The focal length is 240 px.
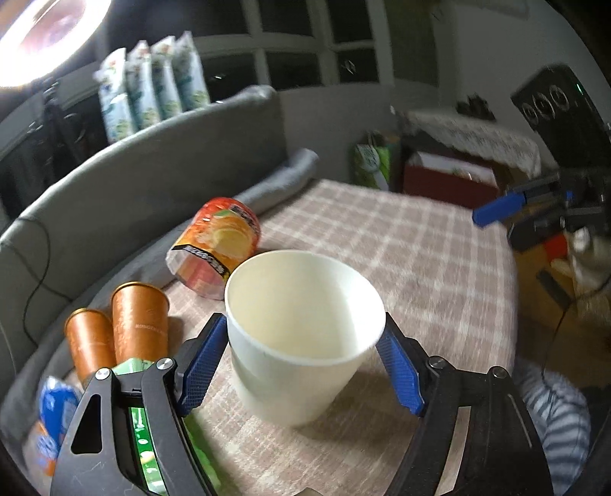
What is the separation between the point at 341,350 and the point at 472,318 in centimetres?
15.5

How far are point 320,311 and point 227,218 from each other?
162 millimetres

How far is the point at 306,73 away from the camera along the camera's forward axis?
1.371m

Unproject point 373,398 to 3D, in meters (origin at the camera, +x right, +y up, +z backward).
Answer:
(0.056, -0.111, -0.150)

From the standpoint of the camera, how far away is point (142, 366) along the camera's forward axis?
14.3 cm

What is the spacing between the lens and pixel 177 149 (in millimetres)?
289

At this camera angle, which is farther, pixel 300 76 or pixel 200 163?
pixel 300 76

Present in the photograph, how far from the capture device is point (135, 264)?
0.850 ft

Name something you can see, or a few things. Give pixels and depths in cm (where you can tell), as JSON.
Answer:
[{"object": "green bottle", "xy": [144, 440]}, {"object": "orange snack canister", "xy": [216, 248], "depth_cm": 22.1}, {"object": "plain white cup", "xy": [302, 336], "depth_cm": 13.5}]

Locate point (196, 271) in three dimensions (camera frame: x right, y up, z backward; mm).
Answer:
(-109, -18, -229)

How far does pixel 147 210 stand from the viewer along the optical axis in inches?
11.21

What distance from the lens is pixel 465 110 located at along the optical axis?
86.1 cm

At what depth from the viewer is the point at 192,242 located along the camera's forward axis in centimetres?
21.3

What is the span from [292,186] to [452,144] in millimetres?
908

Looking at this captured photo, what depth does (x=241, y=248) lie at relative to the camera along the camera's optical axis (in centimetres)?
24.8

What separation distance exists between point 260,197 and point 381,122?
69.1 cm

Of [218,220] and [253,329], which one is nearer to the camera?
[253,329]

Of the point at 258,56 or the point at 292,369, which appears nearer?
the point at 292,369
